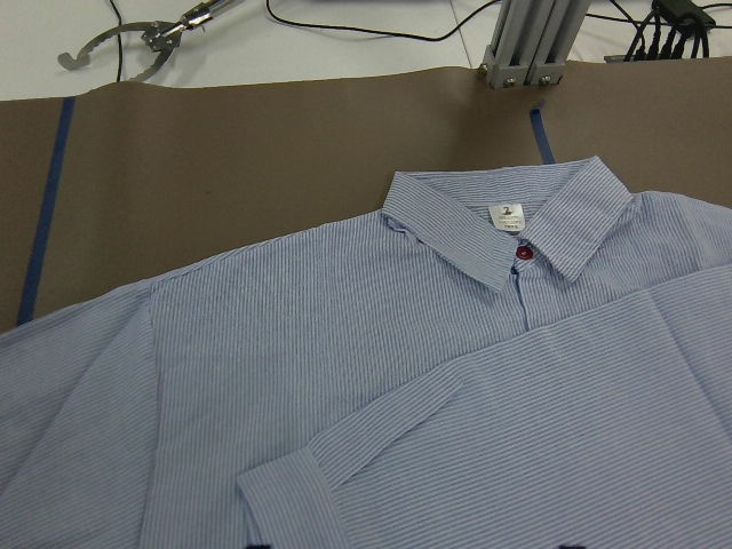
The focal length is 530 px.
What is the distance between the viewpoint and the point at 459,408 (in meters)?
0.335

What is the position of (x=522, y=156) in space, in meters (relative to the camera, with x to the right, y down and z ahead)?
(0.129, -0.097, 0.440)

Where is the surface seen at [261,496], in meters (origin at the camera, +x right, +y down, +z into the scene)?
(-0.062, 0.130, 0.307)

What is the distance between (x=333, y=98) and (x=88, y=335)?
27.4 centimetres

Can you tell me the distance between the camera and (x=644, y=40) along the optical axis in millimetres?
591

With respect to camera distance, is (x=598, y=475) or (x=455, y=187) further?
(x=455, y=187)

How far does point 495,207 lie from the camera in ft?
1.359

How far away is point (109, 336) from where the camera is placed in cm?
35.1

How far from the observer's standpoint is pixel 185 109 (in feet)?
1.489

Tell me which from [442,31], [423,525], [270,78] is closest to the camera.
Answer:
[423,525]

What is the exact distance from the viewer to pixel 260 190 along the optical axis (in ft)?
1.360

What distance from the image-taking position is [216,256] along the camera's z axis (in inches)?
15.04

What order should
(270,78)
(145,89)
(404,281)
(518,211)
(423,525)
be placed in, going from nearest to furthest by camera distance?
(423,525)
(404,281)
(518,211)
(145,89)
(270,78)

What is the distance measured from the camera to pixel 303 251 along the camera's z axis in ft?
1.274

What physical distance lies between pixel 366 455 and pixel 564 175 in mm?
273

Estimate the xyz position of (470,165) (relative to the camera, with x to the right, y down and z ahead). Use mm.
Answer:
(85, -88, 433)

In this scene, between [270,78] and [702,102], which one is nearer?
[702,102]

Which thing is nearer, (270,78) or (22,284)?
(22,284)

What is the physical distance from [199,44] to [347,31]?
0.601ft

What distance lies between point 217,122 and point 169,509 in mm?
301

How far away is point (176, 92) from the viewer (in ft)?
1.519

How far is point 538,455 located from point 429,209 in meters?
0.188

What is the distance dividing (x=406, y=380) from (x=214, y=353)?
128 mm
